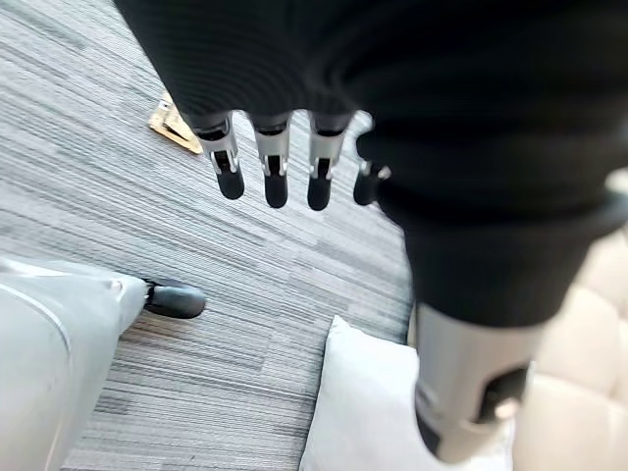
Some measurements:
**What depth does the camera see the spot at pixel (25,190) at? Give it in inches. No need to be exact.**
around 20 inches

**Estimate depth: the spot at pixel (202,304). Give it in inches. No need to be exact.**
around 23 inches

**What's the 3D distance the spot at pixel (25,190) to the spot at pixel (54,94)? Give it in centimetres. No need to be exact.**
around 17 centimetres

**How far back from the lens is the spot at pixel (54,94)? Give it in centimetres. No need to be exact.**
around 52 centimetres

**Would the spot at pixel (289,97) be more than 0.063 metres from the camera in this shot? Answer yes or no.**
yes

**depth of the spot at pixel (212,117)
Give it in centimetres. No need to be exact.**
around 11 centimetres

